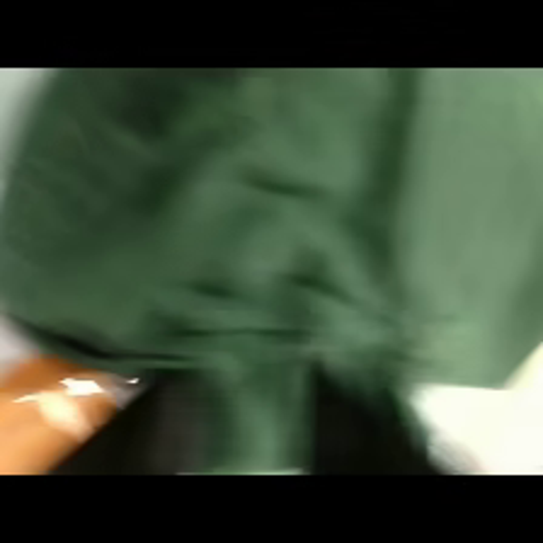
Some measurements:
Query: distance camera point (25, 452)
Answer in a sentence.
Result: It's about 5.8 inches away.
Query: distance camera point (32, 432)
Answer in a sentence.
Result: It's about 5.8 inches away.
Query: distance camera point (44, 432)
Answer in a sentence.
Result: It's about 5.9 inches away.
